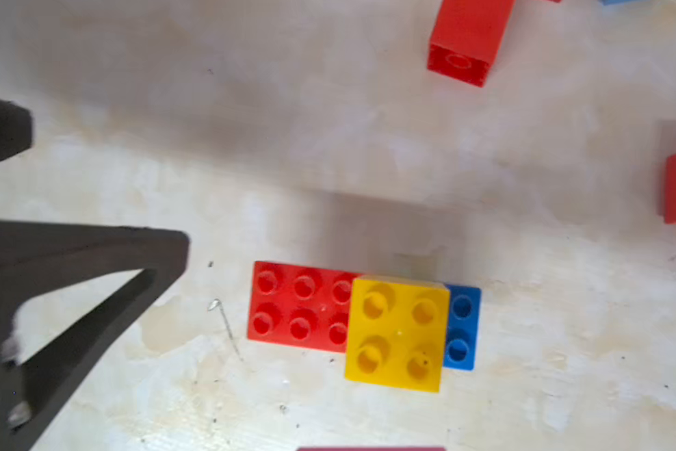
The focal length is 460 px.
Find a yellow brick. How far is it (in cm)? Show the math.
Location: (399, 310)
Endpoints: (390, 385), (402, 279)
Span in pixels = sqrt((402 - 390)^2 + (385 - 279)^2) = 107 px
Physical span ≈ 3.6 cm
Depth = focal length * physical span / span in pixels = 460 * 3.6 / 107 = 15.5 cm
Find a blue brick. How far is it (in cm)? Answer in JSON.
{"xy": [464, 295], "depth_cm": 18.8}
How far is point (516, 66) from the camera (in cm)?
24.3
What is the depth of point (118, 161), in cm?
26.2
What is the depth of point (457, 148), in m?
0.246
